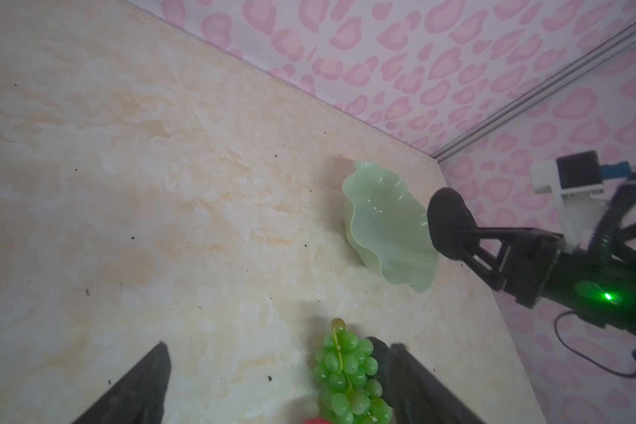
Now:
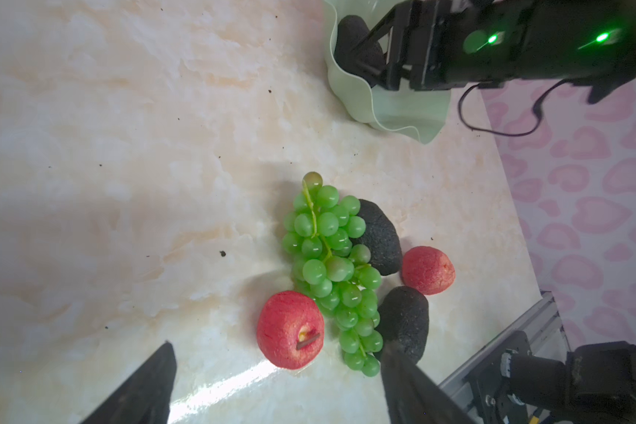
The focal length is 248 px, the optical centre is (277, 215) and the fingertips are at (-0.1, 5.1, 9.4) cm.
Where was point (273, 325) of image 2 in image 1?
out of view
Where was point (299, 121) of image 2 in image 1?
[325, 267]
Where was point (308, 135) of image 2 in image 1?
[331, 277]
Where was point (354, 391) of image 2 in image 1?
out of view
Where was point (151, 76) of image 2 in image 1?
[234, 241]
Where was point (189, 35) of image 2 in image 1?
[257, 211]
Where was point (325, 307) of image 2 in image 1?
out of view
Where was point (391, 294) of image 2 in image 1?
out of view
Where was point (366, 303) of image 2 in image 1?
out of view
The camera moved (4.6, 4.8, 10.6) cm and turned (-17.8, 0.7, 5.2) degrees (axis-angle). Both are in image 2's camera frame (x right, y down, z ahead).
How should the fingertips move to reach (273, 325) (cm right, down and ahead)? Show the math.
In image 1: out of view, so can't triangulate
Depth by eye: about 18.2 cm
Right of the camera: about -0.3 cm
Down from the camera: about 7.5 cm
From the fingertips = (right, down, depth) - fingertips = (-0.3, 7.5, 18.2) - (-0.1, 5.1, 9.4) = (-0.2, 2.4, 8.8) cm
Would the fingertips close on that exact spot? no
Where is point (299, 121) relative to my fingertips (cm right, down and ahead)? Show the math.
In image 1: (325, 267)
Lens distortion: small, but non-square pixels can throw off triangulation
Depth by eye: about 28.6 cm
Right of the camera: about 2.6 cm
Down from the camera: about -10.2 cm
From the fingertips = (right, down, depth) - fingertips = (2.6, -10.2, 28.6) - (-0.1, 5.1, 9.4) = (2.7, -15.3, 19.2) cm
Would the fingertips close on that exact spot? no
